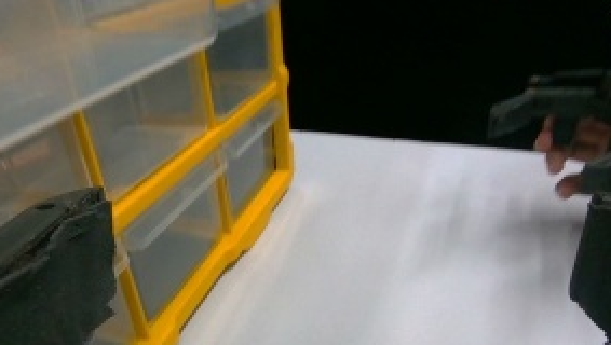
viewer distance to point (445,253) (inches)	15.8
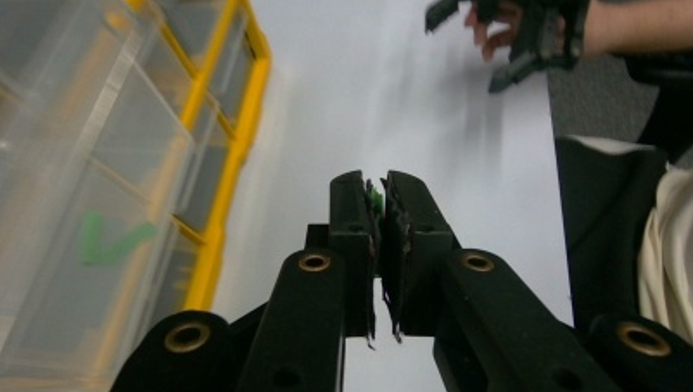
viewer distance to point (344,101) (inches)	17.8
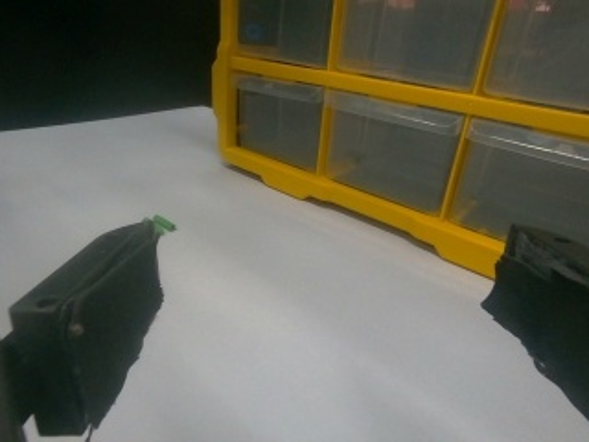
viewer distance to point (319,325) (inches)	9.3
